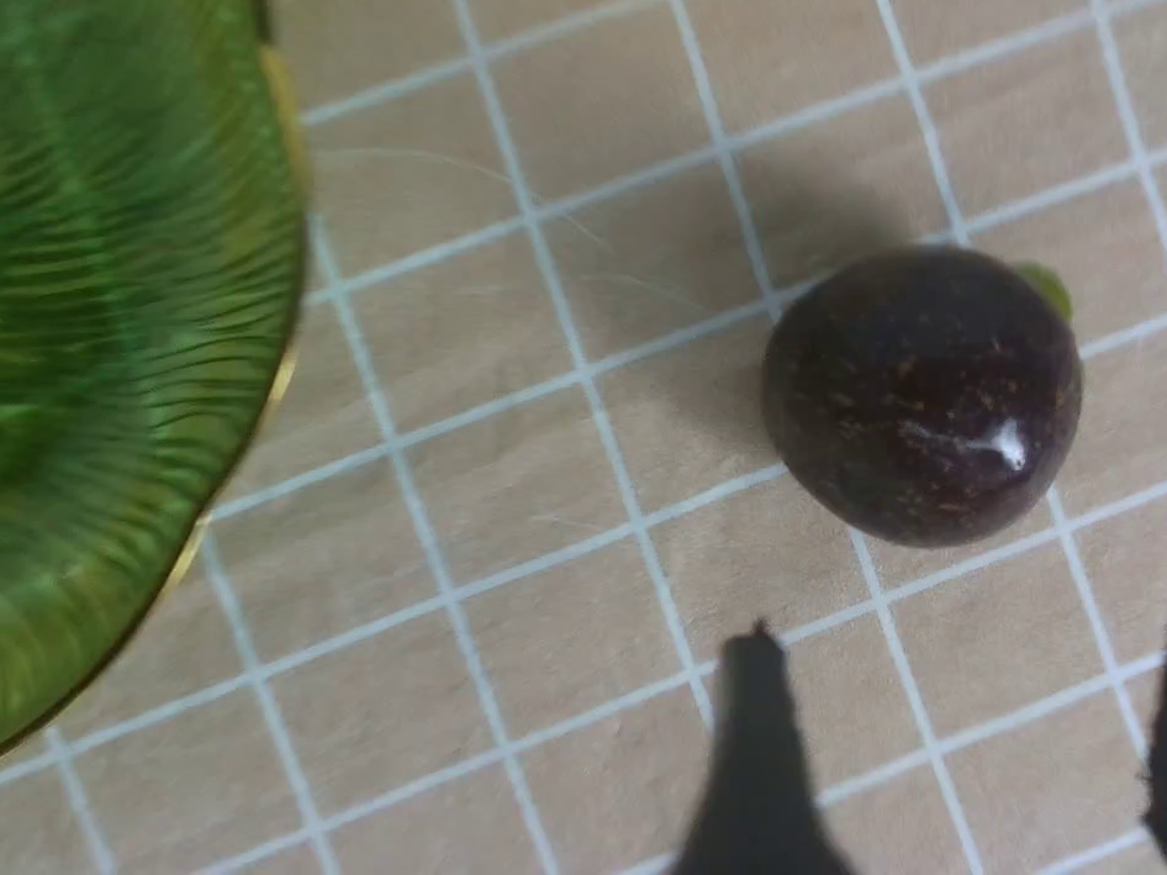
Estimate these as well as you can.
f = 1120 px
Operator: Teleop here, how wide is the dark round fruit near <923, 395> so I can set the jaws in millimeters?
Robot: 66
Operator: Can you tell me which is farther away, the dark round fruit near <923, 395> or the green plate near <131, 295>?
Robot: green plate
